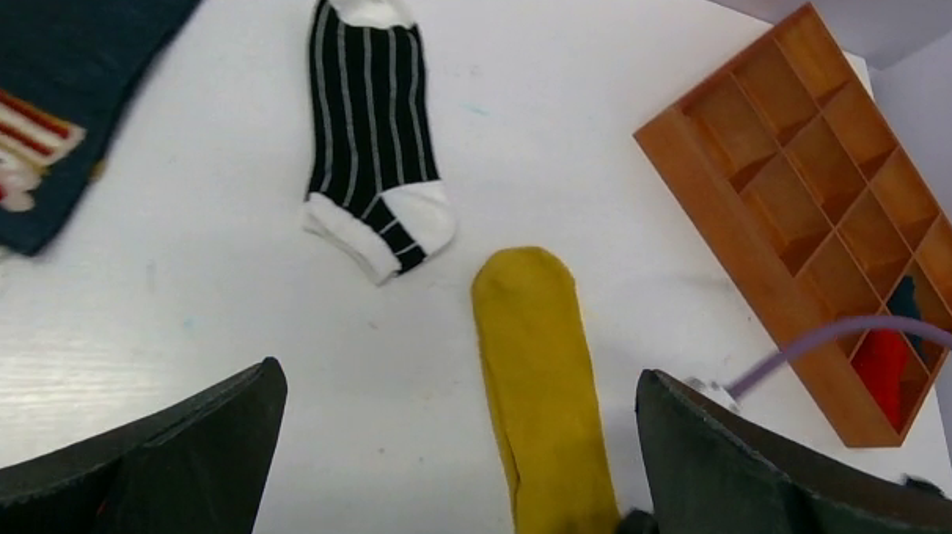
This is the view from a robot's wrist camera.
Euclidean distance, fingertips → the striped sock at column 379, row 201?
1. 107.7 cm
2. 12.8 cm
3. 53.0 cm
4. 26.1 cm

4

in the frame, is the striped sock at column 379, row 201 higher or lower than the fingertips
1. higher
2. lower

1

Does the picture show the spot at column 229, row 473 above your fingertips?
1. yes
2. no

2

